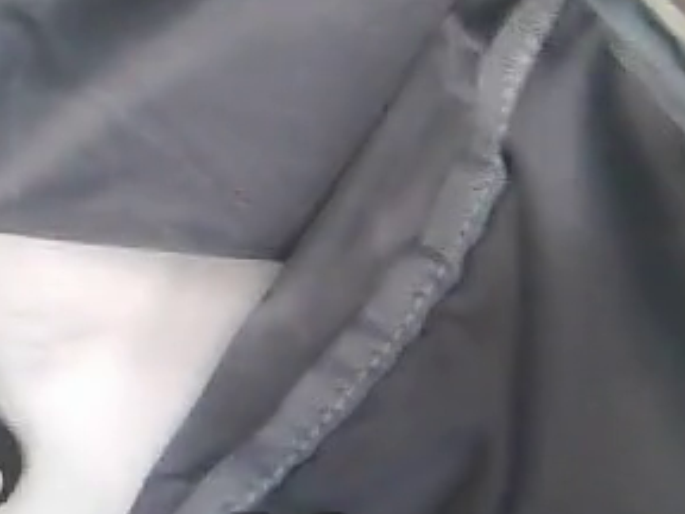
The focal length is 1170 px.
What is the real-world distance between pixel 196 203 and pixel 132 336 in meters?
0.03

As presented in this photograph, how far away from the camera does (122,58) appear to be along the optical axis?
0.25 metres

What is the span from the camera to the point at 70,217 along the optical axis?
256 mm

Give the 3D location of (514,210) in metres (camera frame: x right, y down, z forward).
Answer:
(0.037, -0.010, 0.253)

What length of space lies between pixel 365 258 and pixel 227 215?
35mm

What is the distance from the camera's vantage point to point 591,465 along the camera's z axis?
24.0 cm

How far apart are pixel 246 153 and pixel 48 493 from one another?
84 millimetres

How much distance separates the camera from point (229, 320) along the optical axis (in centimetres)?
25.2

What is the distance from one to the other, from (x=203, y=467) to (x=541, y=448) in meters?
0.07

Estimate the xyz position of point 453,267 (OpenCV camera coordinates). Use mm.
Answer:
(23, 2, 242)

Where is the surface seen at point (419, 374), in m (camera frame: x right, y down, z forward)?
(0.016, 0.024, 0.240)

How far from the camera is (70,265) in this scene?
255 mm

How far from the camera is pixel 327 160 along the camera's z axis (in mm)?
258

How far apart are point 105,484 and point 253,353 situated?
42 millimetres

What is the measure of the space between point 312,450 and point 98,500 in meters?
0.05

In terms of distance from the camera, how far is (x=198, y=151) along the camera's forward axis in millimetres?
253

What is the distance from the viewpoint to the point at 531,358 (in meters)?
0.25

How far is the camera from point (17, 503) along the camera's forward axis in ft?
0.80
